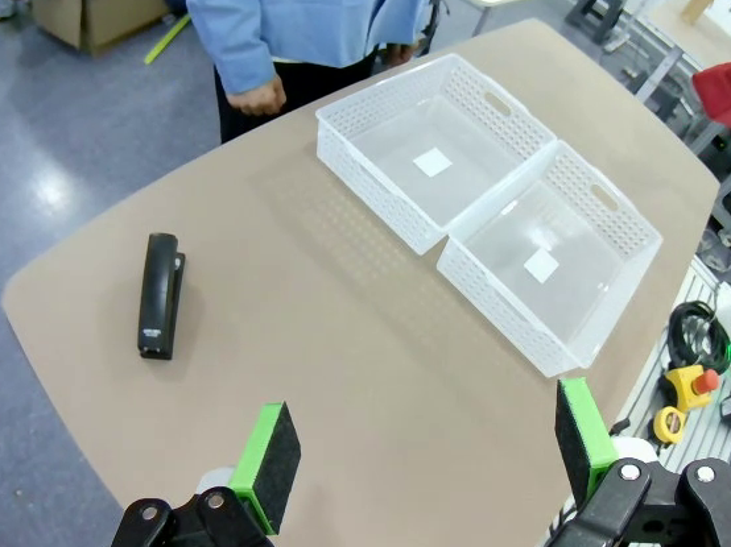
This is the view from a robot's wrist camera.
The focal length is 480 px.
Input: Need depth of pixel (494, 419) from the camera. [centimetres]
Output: 49.5 cm, roughly.
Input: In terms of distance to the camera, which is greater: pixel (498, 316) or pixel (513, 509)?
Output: Pixel (498, 316) lies farther out.
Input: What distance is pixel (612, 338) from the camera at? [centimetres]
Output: Depth: 58.7 cm.
